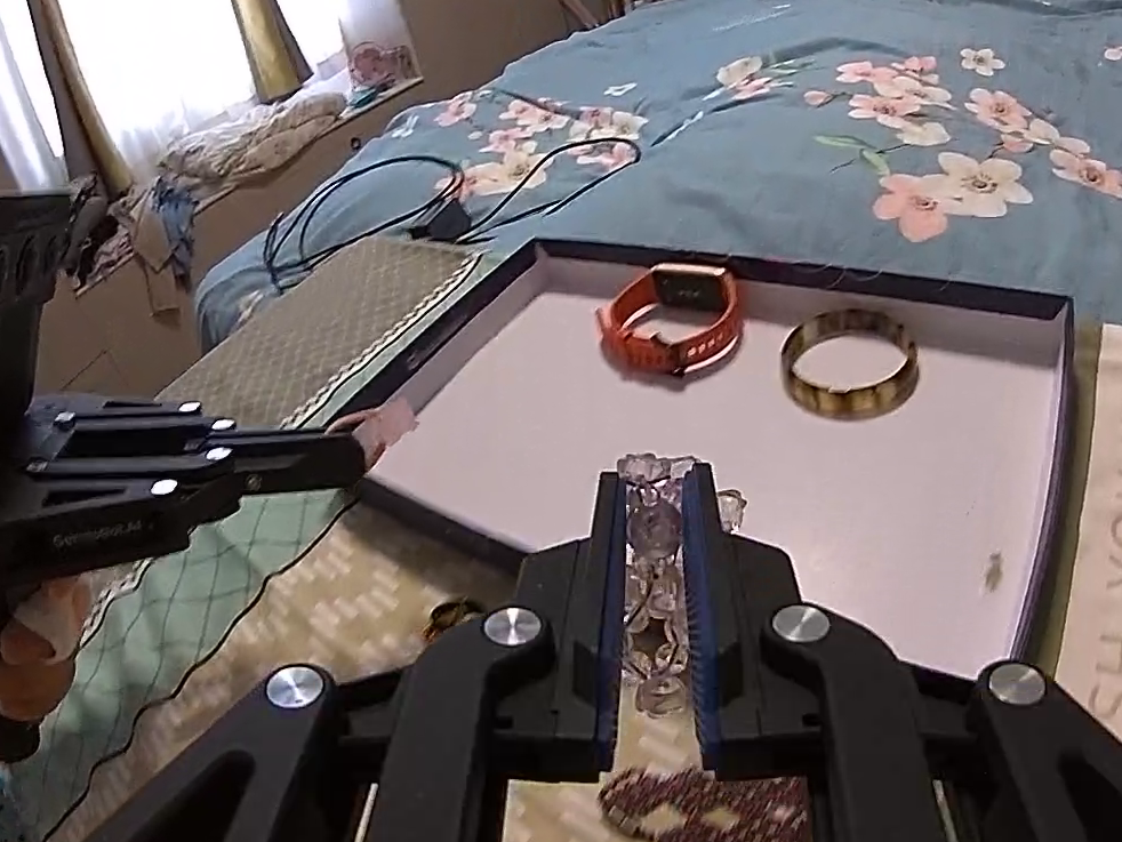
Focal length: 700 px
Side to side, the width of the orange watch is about 7.1 cm.
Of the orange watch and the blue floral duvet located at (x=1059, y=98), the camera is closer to the orange watch.
